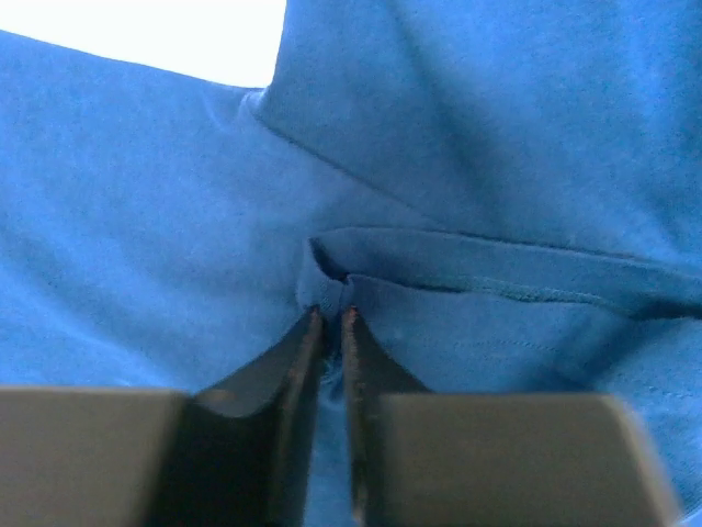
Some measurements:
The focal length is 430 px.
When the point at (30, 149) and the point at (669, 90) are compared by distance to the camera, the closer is the point at (669, 90).
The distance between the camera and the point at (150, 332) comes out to 163 mm.
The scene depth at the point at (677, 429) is 146 mm.
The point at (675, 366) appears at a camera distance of 138 mm.
